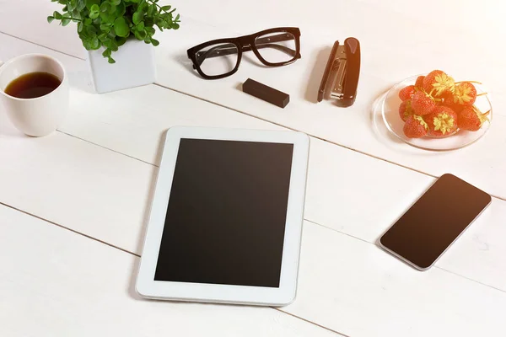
Prompt: Determine the physical width of the white tablet. Measure in inches. Number only.
Response: 7.0

Prompt: Determine the physical width of the smartphone. Measure in inches. Number only.
Response: 2.5

Prompt: What's the end-to-end length of the white plate in inches? Number only.
Response: 5.2

Prompt: Work out how long the eyeglasses is. Measure in inches. Number only.
Response: 5.6

Prompt: How long is the white ceramic planter, measured along its longest visible side in inches? Number only.
Response: 3.1

